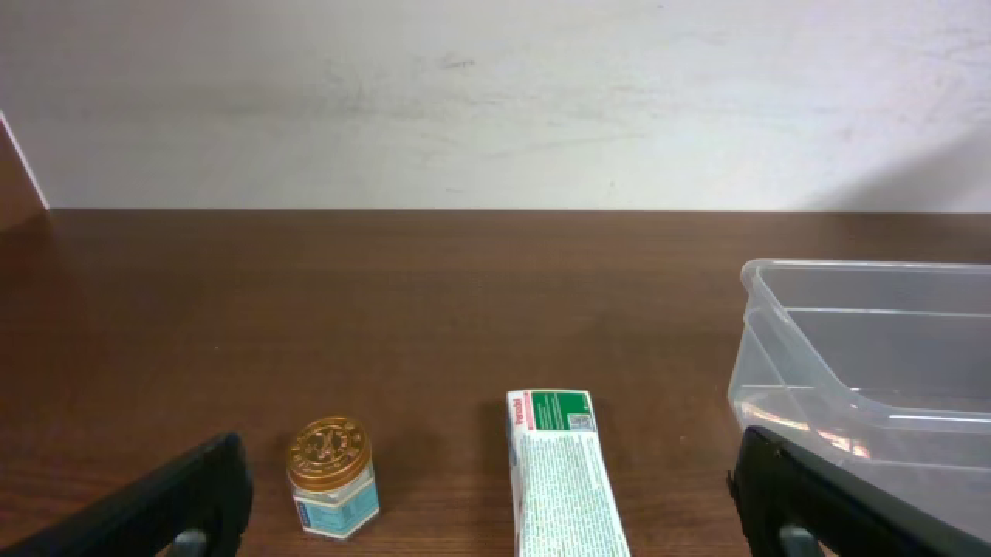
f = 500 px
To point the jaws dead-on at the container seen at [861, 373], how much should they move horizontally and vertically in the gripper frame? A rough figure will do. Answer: Right 25 centimeters, then down 14 centimeters
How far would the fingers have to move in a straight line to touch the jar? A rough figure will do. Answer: ~17 centimeters
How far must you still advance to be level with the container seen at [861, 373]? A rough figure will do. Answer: ~21 centimeters
